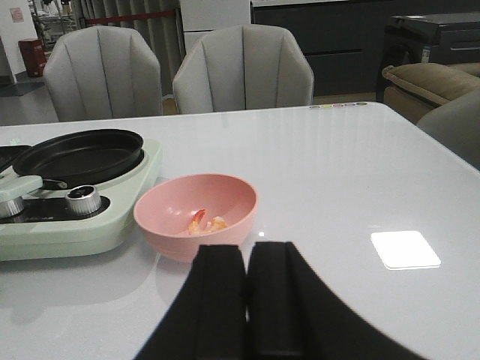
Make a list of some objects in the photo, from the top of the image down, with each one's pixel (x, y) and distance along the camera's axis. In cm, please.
gray upholstered chair: [244, 67], 132.3 cm
brown cushion: [473, 68], 151.2 cm
gray upholstered chair: [94, 72], 168.6 cm
brown cushion: [437, 84], 131.1 cm
brown cushion: [413, 109], 140.3 cm
gray upholstered chair: [455, 124], 66.3 cm
black frying pan: [94, 157], 53.5 cm
pink bowl: [163, 214], 43.1 cm
orange shrimp: [217, 223], 42.8 cm
light green portable stove: [35, 223], 37.7 cm
white square: [401, 250], 39.4 cm

